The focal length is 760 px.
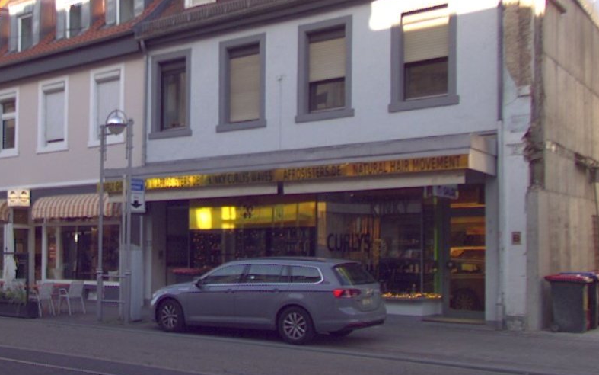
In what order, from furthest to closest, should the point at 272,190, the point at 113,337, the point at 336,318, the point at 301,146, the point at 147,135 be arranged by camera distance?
the point at 147,135 > the point at 301,146 > the point at 272,190 > the point at 113,337 > the point at 336,318

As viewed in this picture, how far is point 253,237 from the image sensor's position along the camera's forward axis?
1907 cm

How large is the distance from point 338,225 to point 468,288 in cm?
452

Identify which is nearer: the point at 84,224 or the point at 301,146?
the point at 301,146

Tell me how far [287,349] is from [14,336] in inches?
199

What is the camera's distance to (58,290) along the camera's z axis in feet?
60.2

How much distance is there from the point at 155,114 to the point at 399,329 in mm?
8818

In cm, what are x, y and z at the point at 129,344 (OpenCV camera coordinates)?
(-293, 265, 1285)

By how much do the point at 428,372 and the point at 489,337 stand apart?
4.61m

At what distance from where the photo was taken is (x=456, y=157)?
1469 centimetres

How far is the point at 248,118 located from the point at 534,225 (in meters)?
7.03

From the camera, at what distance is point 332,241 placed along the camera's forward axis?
60.2 ft

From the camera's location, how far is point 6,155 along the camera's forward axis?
23853 mm

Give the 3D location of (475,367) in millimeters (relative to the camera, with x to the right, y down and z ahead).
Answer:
(2455, 2524, 11604)

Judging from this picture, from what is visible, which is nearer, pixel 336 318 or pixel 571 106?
pixel 336 318

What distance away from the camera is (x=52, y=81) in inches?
893

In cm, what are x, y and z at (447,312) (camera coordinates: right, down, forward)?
(306, 261, 1710)

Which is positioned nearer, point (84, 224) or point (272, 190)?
point (272, 190)

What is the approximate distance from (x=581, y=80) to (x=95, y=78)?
12410 mm

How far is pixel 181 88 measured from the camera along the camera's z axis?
2197 centimetres

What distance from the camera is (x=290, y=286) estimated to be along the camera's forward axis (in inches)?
530

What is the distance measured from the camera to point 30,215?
78.6 ft

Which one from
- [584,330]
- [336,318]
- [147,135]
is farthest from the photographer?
[147,135]
